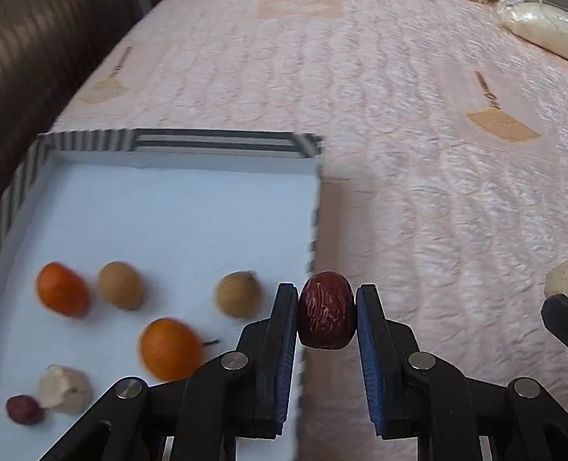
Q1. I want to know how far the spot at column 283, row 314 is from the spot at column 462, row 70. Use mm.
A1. 320

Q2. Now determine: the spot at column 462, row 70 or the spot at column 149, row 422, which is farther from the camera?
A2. spot at column 462, row 70

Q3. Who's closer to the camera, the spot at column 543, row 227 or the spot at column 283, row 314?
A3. spot at column 283, row 314

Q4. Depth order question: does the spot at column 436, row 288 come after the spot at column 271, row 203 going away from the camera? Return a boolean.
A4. false

